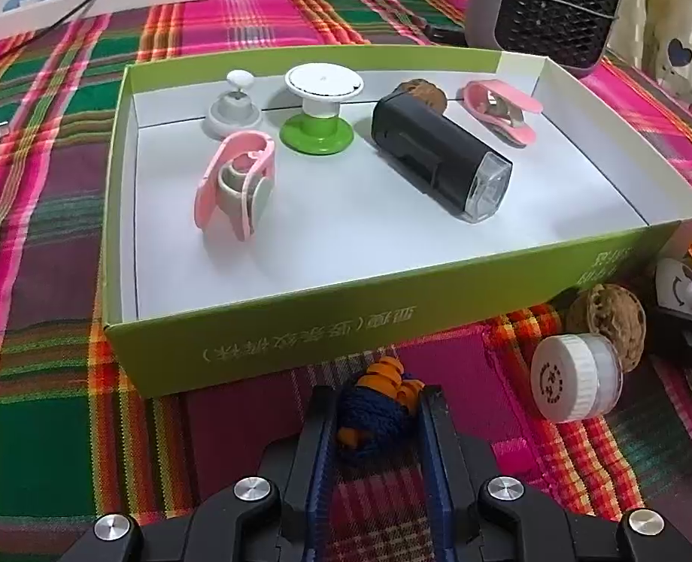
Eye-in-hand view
Depth order question: does point x=411, y=203 come after point x=357, y=453 going away from the camera?
[A] Yes
[B] No

[A]

At what distance from the camera does point x=350, y=463 appear?
[A] 11.8 centimetres
[B] 24.4 centimetres

[A]

What's the 3D distance point x=411, y=203 to point x=357, y=453?
[A] 10.7 centimetres
[B] 24.4 centimetres
[C] 16.2 centimetres
[D] 7.1 centimetres

[A]

What's farther from the viewpoint: point x=138, y=373 or point x=171, y=123?
[A] point x=138, y=373
[B] point x=171, y=123

[B]

Judge whether point x=267, y=526 lies more than 3 centimetres away from the camera.
[A] Yes
[B] No

[A]

How far from point x=83, y=376 is point x=350, y=463?
[A] 16.4 centimetres
[B] 8.4 centimetres

[B]

What depth would a depth sensor at the camera report for point x=83, y=376?
[A] 40.4 centimetres
[B] 12.3 centimetres
[C] 22.3 centimetres

[B]

